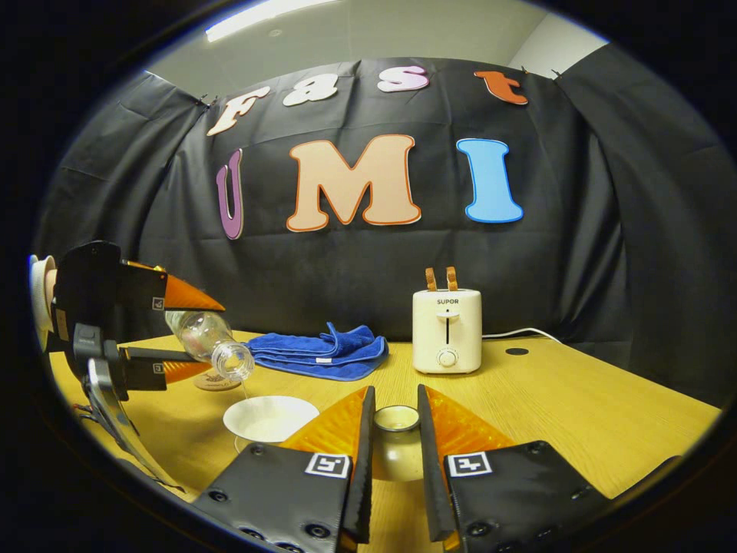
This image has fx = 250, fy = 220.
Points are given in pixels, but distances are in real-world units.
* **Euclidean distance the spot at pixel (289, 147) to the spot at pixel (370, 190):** 0.352 meters
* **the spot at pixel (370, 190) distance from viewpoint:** 0.653 meters
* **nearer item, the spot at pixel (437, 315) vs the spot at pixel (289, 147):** the spot at pixel (437, 315)
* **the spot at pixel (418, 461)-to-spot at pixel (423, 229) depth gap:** 0.558 meters
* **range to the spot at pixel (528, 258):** 0.566 meters
